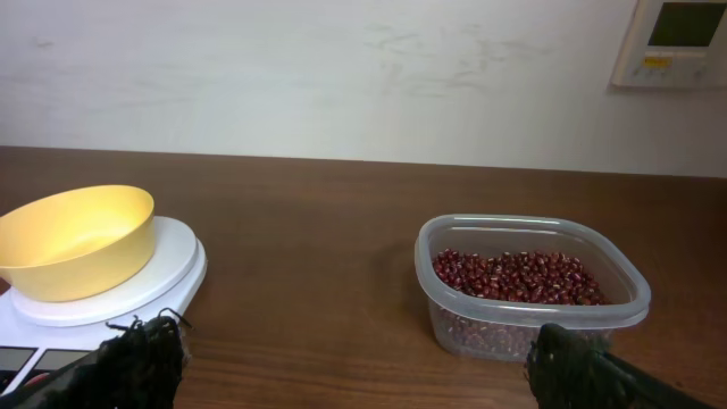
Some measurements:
The image puts pixel (476, 356) at a depth of two hundred eighty-three millimetres.
The distance between the lens and pixel (301, 25) is five hundred twenty-eight millimetres.
Looking through the camera, pixel (105, 50) is about five hundred sixty-four millimetres away.
The image puts pixel (677, 195) at a depth of five hundred forty-four millimetres.
The distance from the camera to pixel (546, 106) is five hundred sixty-one millimetres.
The camera sees pixel (234, 105) at a depth of five hundred ninety-four millimetres.
Pixel (378, 222) sits four hundred sixty-two millimetres from the camera.
